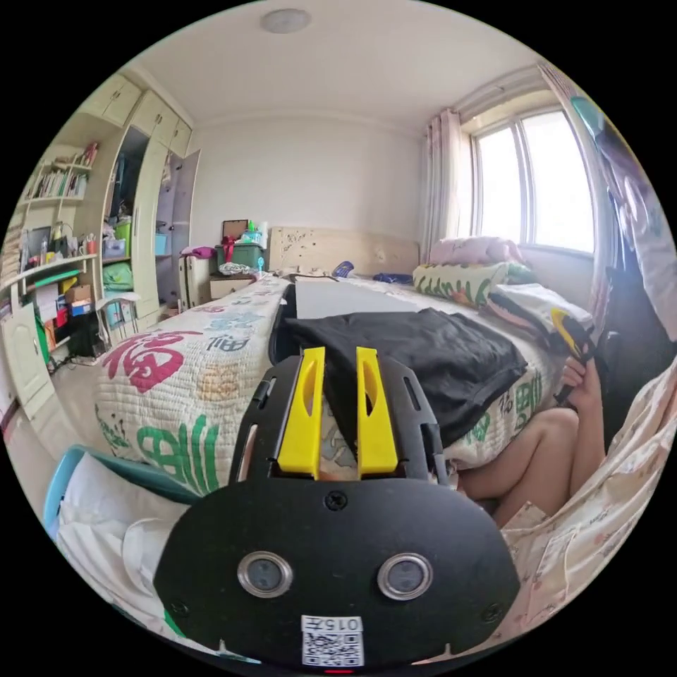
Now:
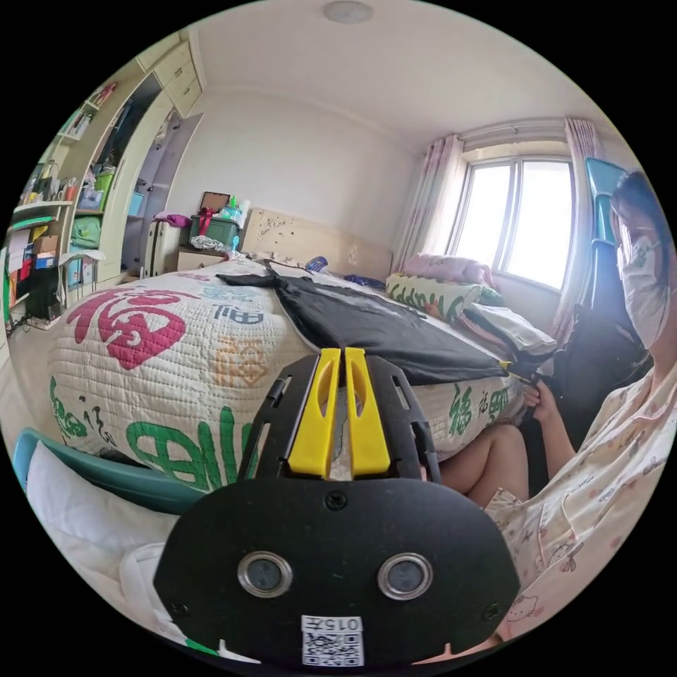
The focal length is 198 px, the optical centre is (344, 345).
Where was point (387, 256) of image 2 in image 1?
[414, 248]
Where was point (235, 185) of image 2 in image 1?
[250, 209]
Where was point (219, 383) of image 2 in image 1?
[202, 398]
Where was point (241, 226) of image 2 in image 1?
[264, 246]
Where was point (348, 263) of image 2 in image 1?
[375, 263]
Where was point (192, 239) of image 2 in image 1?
[221, 267]
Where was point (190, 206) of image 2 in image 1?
[213, 237]
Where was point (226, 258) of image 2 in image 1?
[253, 280]
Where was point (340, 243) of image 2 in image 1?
[363, 245]
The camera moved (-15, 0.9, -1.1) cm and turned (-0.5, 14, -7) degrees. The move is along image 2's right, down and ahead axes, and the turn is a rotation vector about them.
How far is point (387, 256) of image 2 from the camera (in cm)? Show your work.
Match in image 1: (414, 248)
Lens distortion: too large to triangulate
Estimated depth ≈ 314.4 cm
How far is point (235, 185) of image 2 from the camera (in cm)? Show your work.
Match in image 1: (250, 209)
Lens distortion: too large to triangulate
Estimated depth ≈ 193.6 cm
